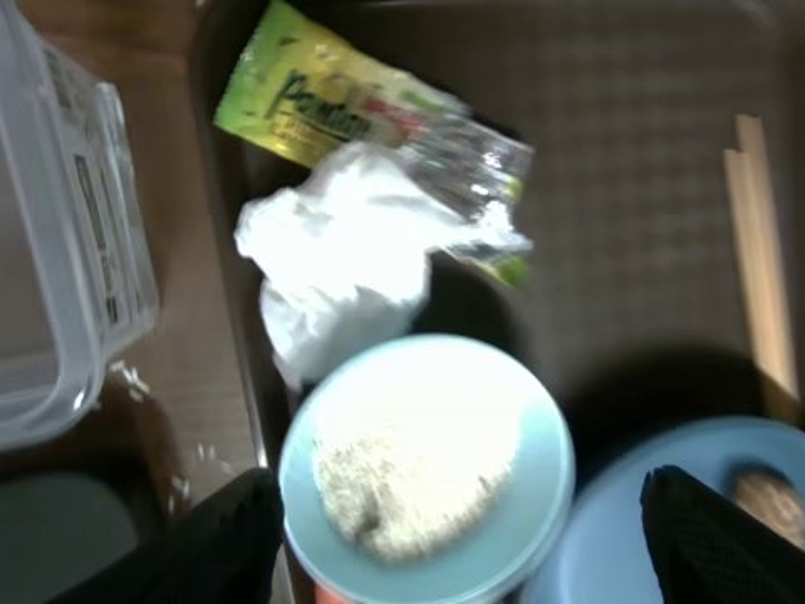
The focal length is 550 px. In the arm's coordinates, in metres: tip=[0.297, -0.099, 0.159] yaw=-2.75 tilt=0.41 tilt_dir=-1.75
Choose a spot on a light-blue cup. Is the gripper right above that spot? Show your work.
Light-blue cup: pixel (448, 369)
Going straight down, the gripper lands at: (390, 355)
Offset right in the picture ≈ 0.026 m
Offset up in the picture ≈ -0.011 m
Picture right, in the arm's axes = (cos(yaw), sin(yaw)) = (cos(-2.75), sin(-2.75)) = (-0.924, -0.382)
Picture up, in the arm's axes = (-sin(yaw), cos(yaw)) = (0.382, -0.924)
Move = offset right × picture right + offset up × picture up = 0.026 × (-0.924, -0.382) + (-0.011) × (0.382, -0.924) = (-0.028, 0.000) m
Target = tip + move = (0.297, -0.099) + (-0.028, 0.000) = (0.269, -0.099) m
Length of the move = √((-0.028)² + 0.000²) = 0.028 m
Lined up (within 0.02 m)? 0.028 ≥ 0.02, so no
